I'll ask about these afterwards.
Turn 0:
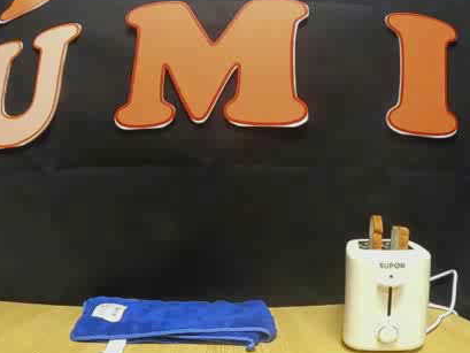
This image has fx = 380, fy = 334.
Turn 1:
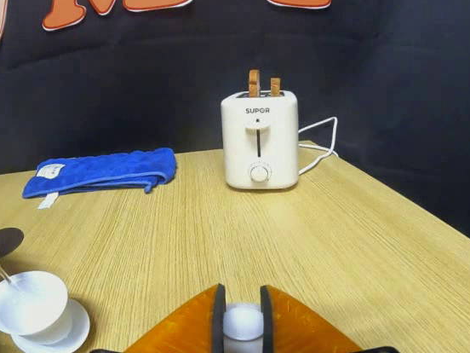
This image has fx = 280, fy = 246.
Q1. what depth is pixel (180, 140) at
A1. 645 mm.

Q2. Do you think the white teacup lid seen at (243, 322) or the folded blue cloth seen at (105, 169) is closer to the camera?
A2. The white teacup lid.

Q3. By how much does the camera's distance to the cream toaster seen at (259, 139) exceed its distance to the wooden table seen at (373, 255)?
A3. 157 mm.

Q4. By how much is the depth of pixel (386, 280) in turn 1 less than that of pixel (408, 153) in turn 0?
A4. 453 mm.

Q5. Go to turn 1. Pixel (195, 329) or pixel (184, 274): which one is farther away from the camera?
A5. Pixel (184, 274).

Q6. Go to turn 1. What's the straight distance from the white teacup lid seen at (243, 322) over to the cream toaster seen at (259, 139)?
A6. 334 mm.

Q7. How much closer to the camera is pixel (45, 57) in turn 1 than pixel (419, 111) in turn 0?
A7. 195 mm.

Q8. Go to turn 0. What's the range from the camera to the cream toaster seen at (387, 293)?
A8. 435 mm.

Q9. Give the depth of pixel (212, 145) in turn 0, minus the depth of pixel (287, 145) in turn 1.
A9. 262 mm.

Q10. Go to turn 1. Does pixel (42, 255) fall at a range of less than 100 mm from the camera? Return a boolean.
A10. False

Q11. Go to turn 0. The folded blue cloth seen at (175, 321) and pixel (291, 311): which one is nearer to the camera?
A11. The folded blue cloth seen at (175, 321).

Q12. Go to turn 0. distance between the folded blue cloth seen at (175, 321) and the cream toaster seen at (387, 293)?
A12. 325 mm.

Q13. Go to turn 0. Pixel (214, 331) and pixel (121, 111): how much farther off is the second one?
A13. 176 mm.

